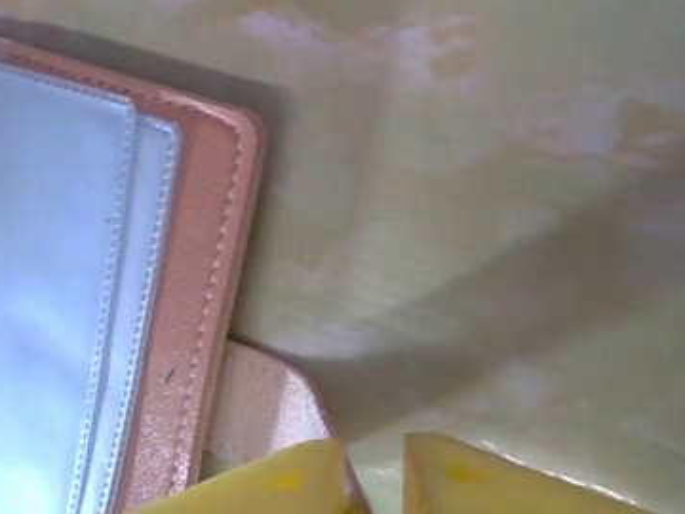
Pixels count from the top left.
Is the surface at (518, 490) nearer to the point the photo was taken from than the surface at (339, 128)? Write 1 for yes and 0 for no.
1

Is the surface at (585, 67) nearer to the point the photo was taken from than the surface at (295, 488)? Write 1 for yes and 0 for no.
0

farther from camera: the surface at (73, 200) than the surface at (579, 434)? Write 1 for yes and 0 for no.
1

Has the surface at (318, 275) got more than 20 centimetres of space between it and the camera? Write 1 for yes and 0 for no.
0

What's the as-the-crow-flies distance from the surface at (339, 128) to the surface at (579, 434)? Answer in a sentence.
My estimate is 6.0 centimetres.

